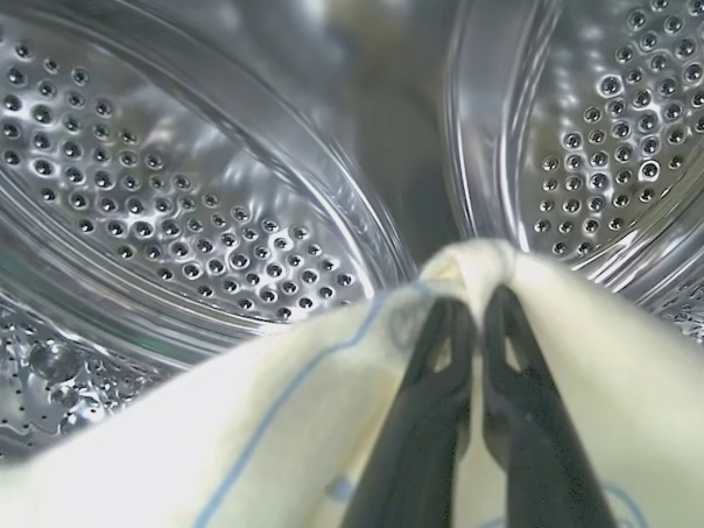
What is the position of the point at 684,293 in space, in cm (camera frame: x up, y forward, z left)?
(-2.0, 32.5, -20.5)

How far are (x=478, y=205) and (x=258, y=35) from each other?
15.5 cm

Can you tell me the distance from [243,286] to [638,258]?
0.259 meters

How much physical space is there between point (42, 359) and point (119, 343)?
0.048 m

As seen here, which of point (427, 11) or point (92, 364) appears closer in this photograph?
point (427, 11)

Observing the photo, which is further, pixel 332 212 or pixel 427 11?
pixel 332 212

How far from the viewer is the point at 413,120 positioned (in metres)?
0.313

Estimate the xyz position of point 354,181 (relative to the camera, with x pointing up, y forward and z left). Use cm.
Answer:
(4.9, 34.1, -0.2)

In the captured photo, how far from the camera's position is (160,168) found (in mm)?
356

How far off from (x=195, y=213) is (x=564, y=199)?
22.7cm

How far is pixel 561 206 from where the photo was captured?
0.342 meters

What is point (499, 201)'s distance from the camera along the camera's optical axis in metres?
0.343

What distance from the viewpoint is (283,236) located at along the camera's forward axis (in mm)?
378

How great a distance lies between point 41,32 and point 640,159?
0.328 m

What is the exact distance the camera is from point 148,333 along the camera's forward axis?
39.9 centimetres

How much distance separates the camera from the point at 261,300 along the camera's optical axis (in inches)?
15.98

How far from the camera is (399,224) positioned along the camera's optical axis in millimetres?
356

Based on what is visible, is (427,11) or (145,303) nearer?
(427,11)

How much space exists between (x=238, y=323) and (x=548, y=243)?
0.213 metres

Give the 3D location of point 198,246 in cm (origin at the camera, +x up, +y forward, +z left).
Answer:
(1.2, 38.6, 9.3)

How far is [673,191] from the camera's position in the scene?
1.037ft
